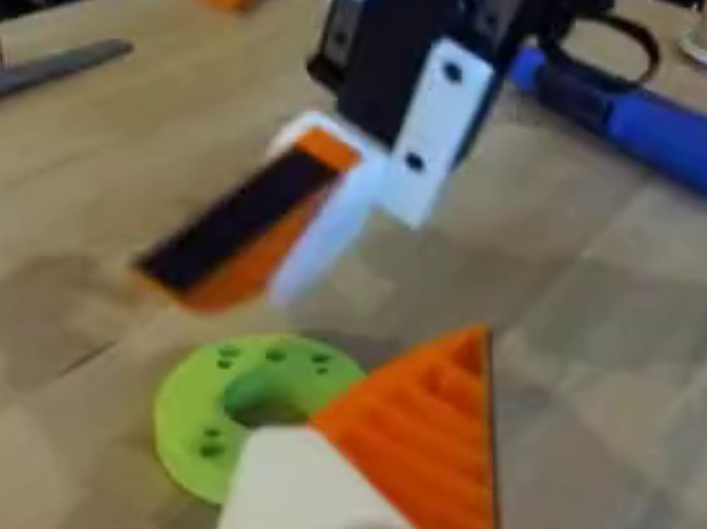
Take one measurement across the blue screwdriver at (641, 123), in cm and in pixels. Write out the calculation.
Actual size ≈ 4.2 cm
Endpoints: (627, 152), (656, 94)
Apparent size = √((656 − 627)² + (152 − 94)²) = 65 px
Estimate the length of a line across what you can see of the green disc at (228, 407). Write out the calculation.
Actual size ≈ 8.0 cm
Endpoints: (165, 465), (305, 339)
Apparent size = √((305 − 165)² + (465 − 339)²) = 188 px
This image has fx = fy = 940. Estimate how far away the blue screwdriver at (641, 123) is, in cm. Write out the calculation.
Depth = focal length × actual size ÷ apparent size = 940 × 4.2 ÷ 65 = 60.7 cm
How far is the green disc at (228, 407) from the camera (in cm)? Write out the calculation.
Depth = focal length × actual size ÷ apparent size = 940 × 8.0 ÷ 188 = 40.0 cm
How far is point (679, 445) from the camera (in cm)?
42.3
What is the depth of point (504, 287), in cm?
50.0
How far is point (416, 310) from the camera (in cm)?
47.1
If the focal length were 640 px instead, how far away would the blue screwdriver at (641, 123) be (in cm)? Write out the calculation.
Depth = focal length × actual size ÷ apparent size = 640 × 4.2 ÷ 65 = 41.4 cm
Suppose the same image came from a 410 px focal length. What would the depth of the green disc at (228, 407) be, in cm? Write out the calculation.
Depth = focal length × actual size ÷ apparent size = 410 × 8.0 ÷ 188 = 17.4 cm
